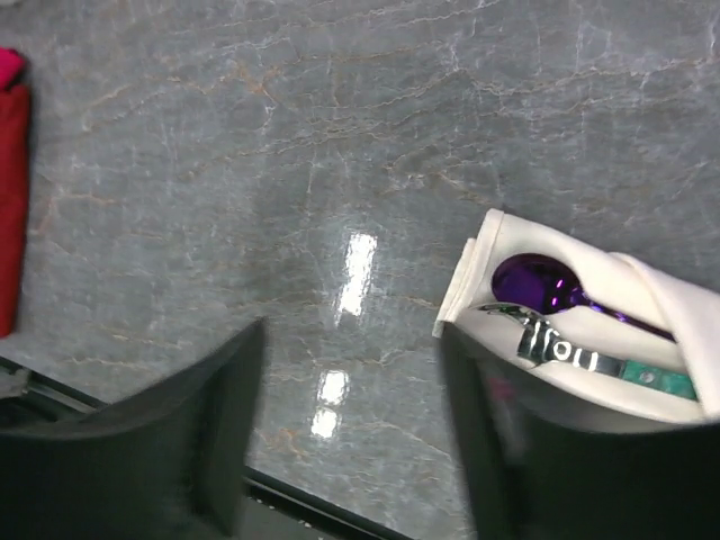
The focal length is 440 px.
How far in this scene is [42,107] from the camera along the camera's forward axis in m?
0.42

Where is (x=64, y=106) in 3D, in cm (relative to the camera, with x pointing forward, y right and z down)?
(41.5, -28.0, -15.7)

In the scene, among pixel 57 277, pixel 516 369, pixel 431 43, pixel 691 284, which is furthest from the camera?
pixel 57 277

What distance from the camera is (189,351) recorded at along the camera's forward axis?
0.37 meters

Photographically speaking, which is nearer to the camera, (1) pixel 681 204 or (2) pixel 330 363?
(1) pixel 681 204

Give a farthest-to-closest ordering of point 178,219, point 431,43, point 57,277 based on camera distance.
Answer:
point 57,277
point 178,219
point 431,43

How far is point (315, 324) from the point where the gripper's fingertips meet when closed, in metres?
0.19

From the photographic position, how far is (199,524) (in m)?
0.09

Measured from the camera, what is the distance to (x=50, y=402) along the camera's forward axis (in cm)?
42.0

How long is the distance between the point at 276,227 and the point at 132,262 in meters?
0.15

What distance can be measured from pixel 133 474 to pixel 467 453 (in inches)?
3.26

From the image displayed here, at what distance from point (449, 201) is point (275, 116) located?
0.15 metres

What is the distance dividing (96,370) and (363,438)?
26.3cm

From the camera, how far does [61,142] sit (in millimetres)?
416

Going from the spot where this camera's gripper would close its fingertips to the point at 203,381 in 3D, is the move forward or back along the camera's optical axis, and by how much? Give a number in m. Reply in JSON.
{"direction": "back", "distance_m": 0.056}

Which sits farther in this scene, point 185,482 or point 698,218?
point 698,218

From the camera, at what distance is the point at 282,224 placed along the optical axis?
0.34 metres

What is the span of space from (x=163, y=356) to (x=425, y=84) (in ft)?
1.00

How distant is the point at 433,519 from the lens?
306 millimetres

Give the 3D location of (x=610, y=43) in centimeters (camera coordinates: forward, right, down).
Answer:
(26.9, 15.6, -14.1)

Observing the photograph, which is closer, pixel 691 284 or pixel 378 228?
pixel 691 284

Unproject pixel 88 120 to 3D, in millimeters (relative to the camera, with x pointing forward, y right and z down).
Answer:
(405, -251, -140)

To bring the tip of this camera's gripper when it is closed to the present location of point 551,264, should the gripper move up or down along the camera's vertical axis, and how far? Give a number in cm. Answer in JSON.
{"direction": "up", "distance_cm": 2.4}

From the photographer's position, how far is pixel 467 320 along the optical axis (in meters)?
0.27

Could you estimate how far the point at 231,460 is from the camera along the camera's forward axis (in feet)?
0.35

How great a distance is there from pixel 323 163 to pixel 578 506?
0.977 feet

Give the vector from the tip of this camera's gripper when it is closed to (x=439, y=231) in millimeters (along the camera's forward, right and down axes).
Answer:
(154, 58, -48)
